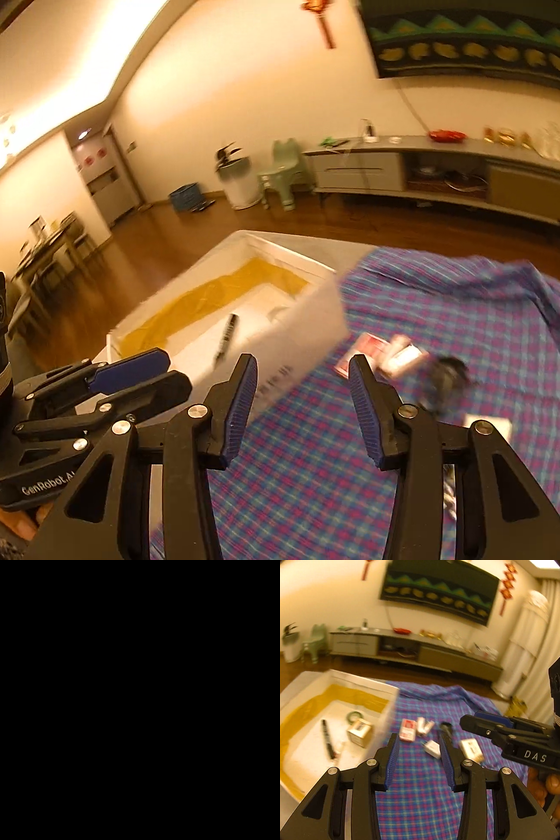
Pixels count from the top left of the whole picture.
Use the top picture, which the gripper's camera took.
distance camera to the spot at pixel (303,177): 2.00 m
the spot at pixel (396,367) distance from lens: 0.28 m
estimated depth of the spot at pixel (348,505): 0.19 m
